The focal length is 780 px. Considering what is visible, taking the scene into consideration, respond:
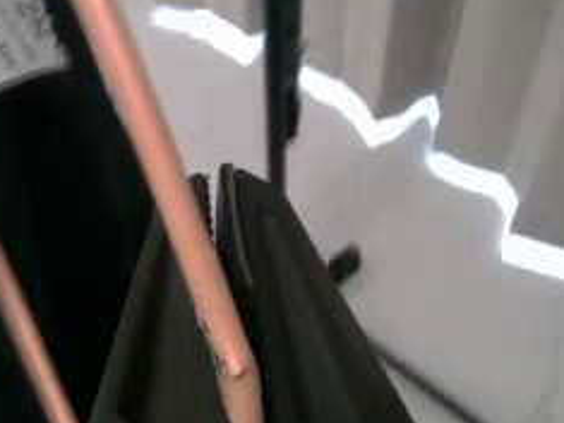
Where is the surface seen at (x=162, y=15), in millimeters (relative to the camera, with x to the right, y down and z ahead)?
(-279, -451, 1760)

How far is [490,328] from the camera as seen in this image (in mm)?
1341

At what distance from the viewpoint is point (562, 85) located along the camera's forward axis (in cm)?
105.1

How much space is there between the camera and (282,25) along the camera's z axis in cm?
85.4

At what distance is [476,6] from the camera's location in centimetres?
108.7

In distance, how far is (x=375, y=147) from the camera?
150.3cm

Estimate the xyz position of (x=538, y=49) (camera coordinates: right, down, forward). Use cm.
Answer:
(32.0, -20.7, 104.9)

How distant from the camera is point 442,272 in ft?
4.593

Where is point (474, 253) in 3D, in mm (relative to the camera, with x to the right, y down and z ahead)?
(321, 72, 1402)

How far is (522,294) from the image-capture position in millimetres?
1354

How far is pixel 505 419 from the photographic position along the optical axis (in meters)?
1.251

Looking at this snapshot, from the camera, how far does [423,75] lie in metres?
1.292
